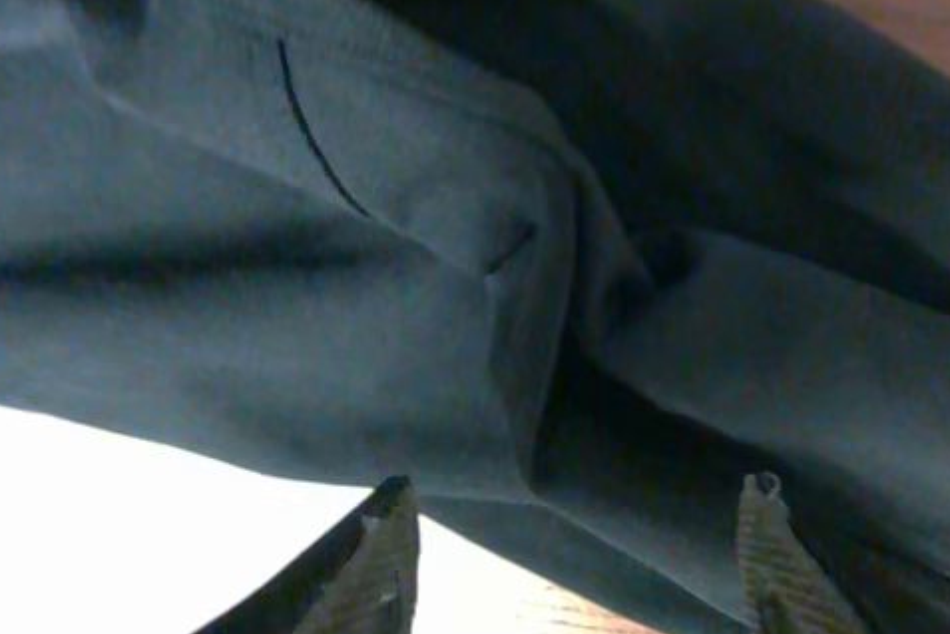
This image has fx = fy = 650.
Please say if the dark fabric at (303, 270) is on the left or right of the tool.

Left, that's it.

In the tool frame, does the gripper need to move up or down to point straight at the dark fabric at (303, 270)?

Move up.

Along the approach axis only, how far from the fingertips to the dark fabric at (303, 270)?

Roughly 41 mm.

